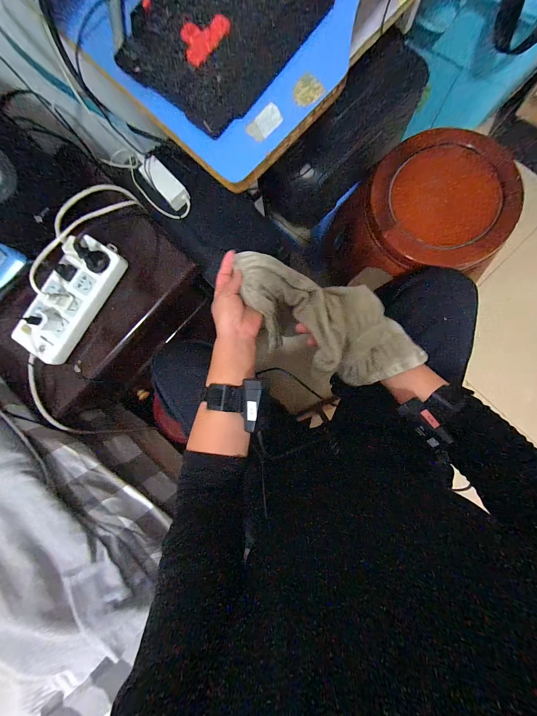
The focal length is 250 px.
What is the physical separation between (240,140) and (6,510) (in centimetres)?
59.1

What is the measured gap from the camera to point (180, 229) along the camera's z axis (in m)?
0.534

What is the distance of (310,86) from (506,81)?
2.380 ft

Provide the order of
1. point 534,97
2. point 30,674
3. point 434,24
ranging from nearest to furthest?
1. point 30,674
2. point 434,24
3. point 534,97

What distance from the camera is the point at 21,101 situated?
41.4 cm

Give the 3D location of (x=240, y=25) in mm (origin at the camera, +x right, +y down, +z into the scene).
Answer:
(-28, -342, 258)

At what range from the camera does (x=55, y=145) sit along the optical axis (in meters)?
0.467

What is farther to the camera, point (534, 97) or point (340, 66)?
point (534, 97)

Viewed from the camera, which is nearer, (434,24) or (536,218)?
(434,24)

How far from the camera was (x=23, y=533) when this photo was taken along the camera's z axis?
1.219 feet

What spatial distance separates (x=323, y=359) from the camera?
38.7 centimetres

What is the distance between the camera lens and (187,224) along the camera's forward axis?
21.12 inches

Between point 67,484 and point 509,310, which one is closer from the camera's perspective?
point 67,484

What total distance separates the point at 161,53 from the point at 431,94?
0.760 m

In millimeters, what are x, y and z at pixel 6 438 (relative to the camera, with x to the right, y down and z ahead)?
(-416, 128, 398)

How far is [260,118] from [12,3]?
0.450 m

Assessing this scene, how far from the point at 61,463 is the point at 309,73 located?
2.087 ft

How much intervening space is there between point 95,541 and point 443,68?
4.018 feet

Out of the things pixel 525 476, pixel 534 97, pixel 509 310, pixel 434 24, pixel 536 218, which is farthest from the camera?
pixel 509 310

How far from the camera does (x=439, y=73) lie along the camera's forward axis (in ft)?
2.018

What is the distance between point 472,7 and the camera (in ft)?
1.681

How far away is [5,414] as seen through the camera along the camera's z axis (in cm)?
42.0

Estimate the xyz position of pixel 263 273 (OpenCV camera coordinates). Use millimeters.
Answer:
(-7, -121, 356)
